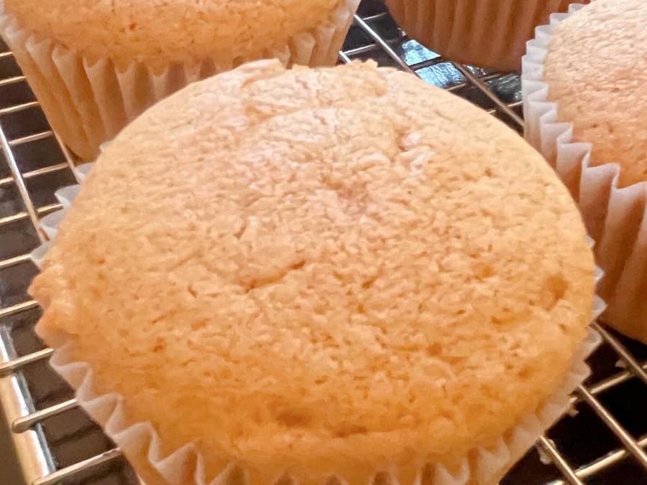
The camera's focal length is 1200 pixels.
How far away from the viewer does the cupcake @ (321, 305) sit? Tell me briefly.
It's roughly 14.4 cm from the lens.

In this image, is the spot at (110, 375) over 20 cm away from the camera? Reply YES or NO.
NO.

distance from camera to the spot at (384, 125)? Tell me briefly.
Estimated at 16.4 cm.

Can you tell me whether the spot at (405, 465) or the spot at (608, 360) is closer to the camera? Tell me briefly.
The spot at (405, 465) is closest.

